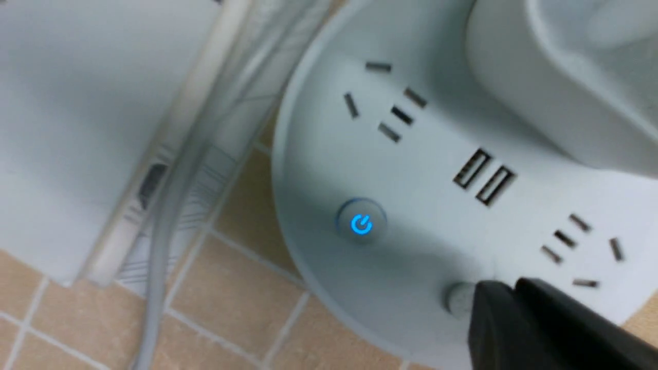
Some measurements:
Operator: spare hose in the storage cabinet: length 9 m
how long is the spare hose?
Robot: 9 m
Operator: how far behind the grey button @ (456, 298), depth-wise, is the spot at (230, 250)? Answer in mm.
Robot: About 32 millimetres further away.
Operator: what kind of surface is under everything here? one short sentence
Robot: The things are on a tan tiled surface with light grout lines.
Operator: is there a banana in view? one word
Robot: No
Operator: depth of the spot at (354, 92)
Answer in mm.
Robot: Roughly 146 millimetres.
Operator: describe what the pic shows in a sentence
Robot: A light grey rounded device with a lit blue power symbol and dark slots sits on tan tiles, with a grey cable and a white object on the left and a dark gripper part at the lower right.
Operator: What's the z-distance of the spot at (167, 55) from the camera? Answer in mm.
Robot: Roughly 145 millimetres from the viewpoint.
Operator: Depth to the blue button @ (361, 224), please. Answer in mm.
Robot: 153 millimetres or so.
